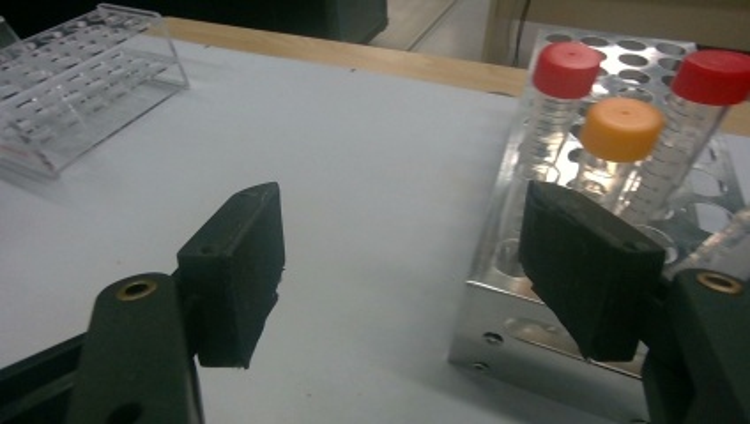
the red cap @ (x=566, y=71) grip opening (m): 0.02
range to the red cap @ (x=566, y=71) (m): 0.13
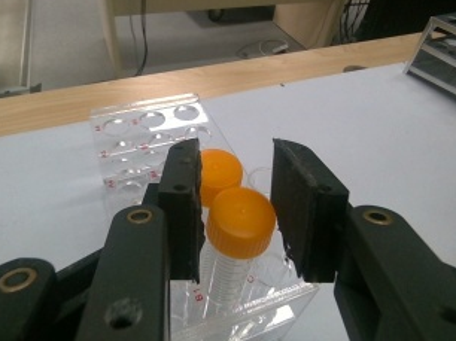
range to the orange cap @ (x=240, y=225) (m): 0.09
